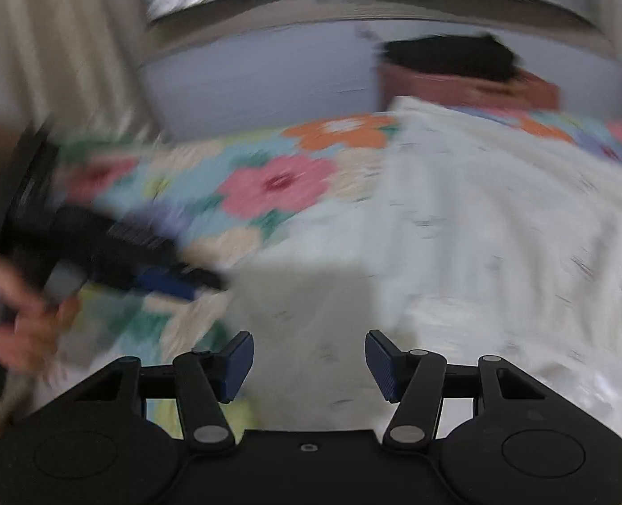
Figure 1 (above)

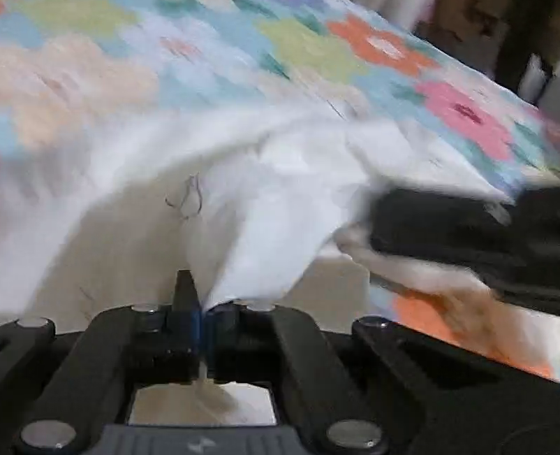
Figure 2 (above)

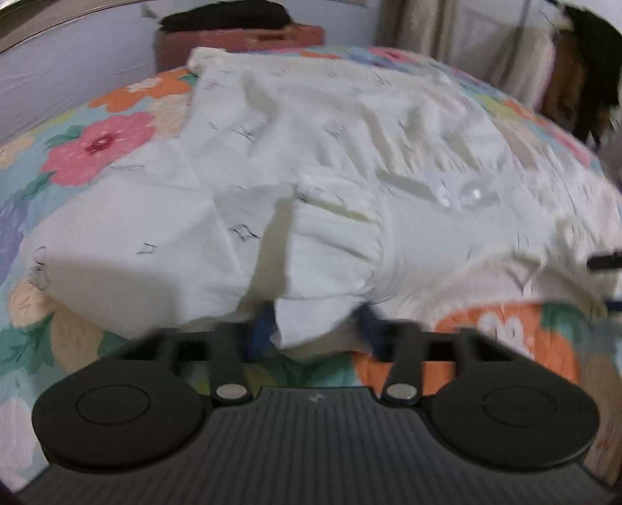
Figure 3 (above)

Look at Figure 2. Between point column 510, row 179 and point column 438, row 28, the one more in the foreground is point column 510, row 179.
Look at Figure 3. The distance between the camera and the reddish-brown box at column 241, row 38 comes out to 21.9 in.
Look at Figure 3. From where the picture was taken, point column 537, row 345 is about 6.5 in away.
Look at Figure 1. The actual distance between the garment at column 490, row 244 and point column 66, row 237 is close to 11.9 in.
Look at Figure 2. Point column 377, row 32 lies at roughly 30.7 in from the camera.
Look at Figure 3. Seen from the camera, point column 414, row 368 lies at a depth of 2.8 in.
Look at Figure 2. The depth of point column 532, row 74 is 43.4 in.
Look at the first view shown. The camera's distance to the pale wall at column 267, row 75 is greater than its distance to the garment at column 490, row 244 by 23.5 in.
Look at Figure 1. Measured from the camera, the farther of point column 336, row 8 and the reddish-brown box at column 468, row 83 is point column 336, row 8.
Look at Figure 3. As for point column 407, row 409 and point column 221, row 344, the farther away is point column 221, row 344.
